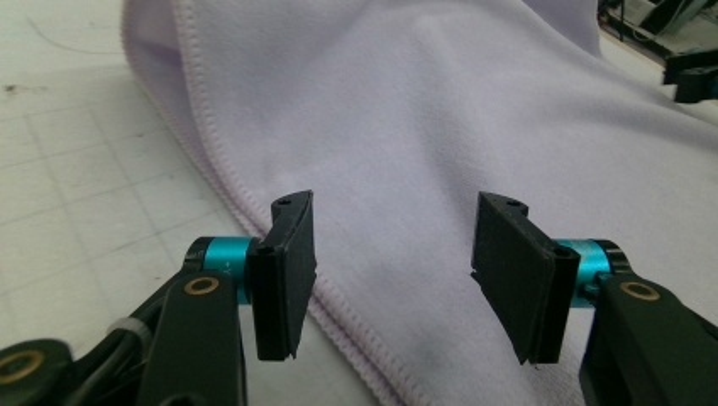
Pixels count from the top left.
Query: Which one is closer up, the spot at 61,27 or the spot at 671,100? Use a full sentence.
Result: Of the spot at 61,27 and the spot at 671,100, the lower depth value goes to the spot at 61,27.
Query: Find the real distance, not the image one, between the spot at 198,112 and the spot at 104,102. Use a full sentence.
Result: As the crow flies, the spot at 198,112 to the spot at 104,102 is 2 inches.
Query: What is the direct line distance between the spot at 61,27 and the spot at 363,323? Use a full sentence.
Result: The spot at 61,27 and the spot at 363,323 sit about 8 inches from each other.
Query: how far away is the spot at 104,102 from the camera in this shot
Use a full sentence.
Result: Relative to the camera, the spot at 104,102 sits at a depth of 6 inches.
Query: Tell me how far into the scene the spot at 444,347 sits, measured from the camera. Use a full sentence.
Result: The spot at 444,347 appears at a camera distance of 5 inches.
